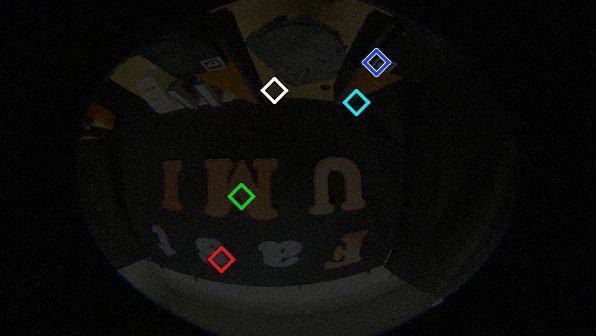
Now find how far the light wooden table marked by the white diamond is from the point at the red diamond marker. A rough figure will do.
~1.03 m.
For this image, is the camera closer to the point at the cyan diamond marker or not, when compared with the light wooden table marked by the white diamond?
No.
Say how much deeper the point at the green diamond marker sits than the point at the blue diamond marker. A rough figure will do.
~0.56 m.
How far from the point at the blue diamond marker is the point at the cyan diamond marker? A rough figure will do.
~0.92 m.
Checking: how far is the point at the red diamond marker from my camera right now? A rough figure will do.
~0.54 m.
